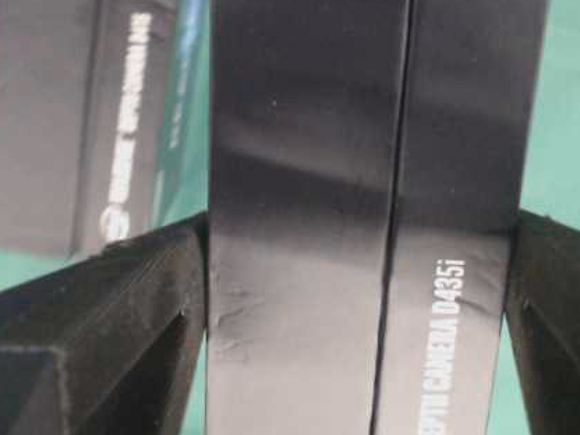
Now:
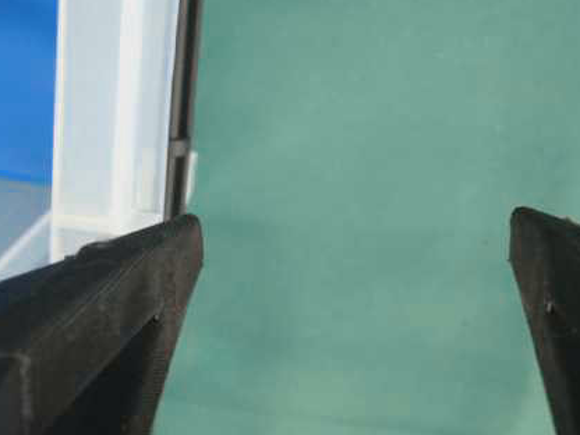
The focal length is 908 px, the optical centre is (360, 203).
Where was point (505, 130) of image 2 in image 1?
out of view
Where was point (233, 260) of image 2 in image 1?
out of view
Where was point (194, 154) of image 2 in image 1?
out of view
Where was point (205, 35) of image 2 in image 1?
out of view
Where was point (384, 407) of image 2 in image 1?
out of view
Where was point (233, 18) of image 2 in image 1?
out of view
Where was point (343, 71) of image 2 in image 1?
out of view
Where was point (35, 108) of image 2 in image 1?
out of view
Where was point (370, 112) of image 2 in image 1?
out of view
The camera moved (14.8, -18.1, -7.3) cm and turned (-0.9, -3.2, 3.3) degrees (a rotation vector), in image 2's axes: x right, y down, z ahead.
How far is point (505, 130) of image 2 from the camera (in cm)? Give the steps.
Match in image 1: out of view, so can't triangulate
Estimated depth ≈ 38.9 cm
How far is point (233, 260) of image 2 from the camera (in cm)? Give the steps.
Match in image 1: out of view, so can't triangulate
Estimated depth ≈ 40.7 cm
